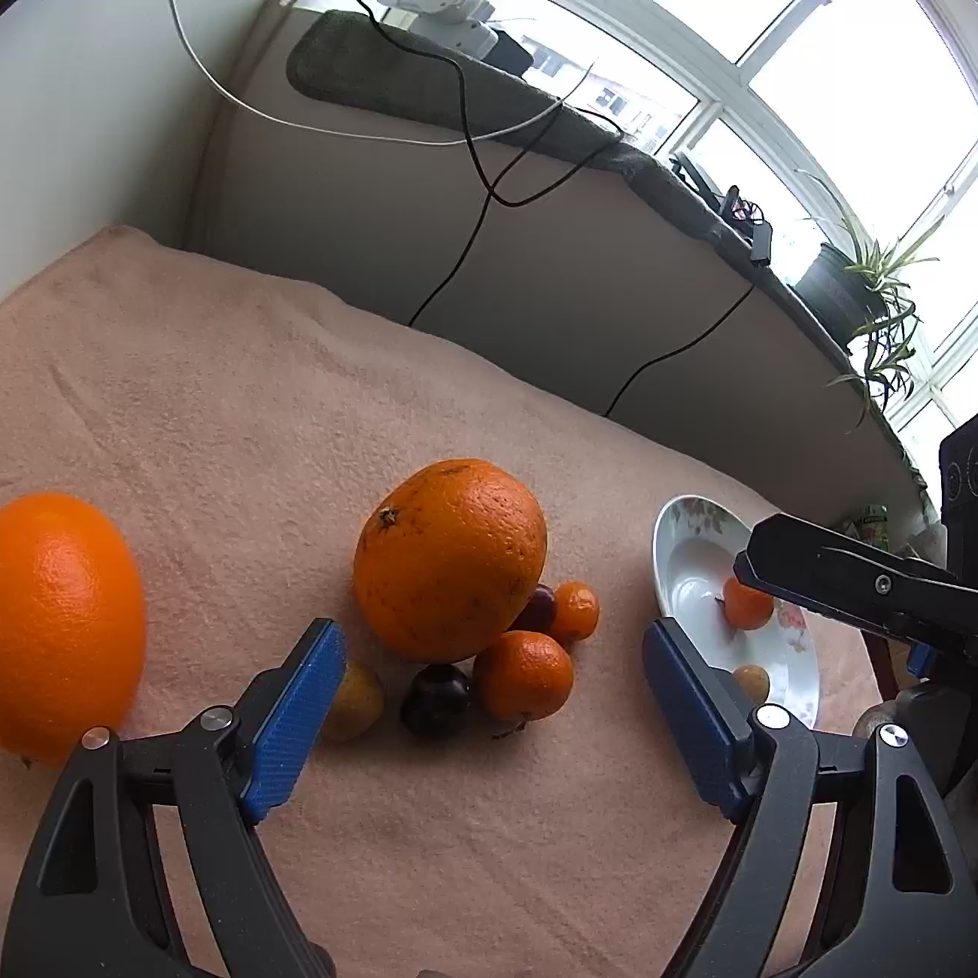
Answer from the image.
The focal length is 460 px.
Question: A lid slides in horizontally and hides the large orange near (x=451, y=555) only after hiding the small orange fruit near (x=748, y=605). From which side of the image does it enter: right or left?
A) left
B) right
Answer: B

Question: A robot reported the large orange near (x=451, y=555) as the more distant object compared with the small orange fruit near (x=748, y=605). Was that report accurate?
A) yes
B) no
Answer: B

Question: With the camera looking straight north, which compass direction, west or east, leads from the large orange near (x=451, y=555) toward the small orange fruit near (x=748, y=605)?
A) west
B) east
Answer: B

